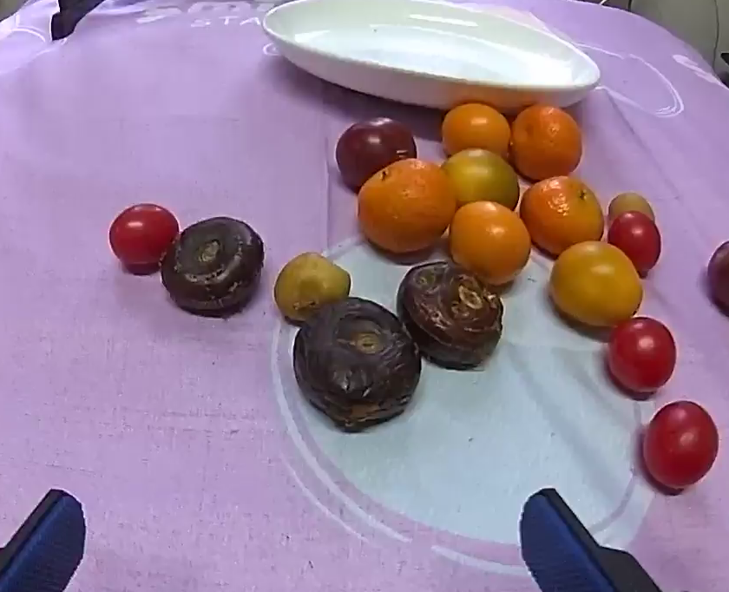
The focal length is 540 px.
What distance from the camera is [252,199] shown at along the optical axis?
26.0cm

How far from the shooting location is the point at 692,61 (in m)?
0.535

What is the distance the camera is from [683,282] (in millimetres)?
258

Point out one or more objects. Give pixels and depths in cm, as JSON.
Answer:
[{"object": "white dish", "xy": [431, 50], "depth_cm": 42.3}, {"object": "matt woven purple tablecloth", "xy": [49, 141], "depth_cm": 29.0}]

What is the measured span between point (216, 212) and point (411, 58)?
0.245m

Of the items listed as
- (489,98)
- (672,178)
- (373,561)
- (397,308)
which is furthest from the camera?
(672,178)

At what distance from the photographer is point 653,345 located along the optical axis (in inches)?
7.43

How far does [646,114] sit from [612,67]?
0.324ft

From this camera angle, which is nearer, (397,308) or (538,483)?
(538,483)

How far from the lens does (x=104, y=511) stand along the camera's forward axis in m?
0.145

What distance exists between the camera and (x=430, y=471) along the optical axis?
0.553 ft

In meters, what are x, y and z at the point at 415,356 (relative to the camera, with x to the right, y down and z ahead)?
(0.018, 0.020, 0.182)

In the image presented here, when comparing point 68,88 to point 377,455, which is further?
point 68,88

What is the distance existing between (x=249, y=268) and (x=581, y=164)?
0.237 m

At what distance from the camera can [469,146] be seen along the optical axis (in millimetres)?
278

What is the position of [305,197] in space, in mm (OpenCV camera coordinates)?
(-29, -50, 264)

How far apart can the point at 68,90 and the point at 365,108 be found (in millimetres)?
226

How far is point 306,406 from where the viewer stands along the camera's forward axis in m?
0.181
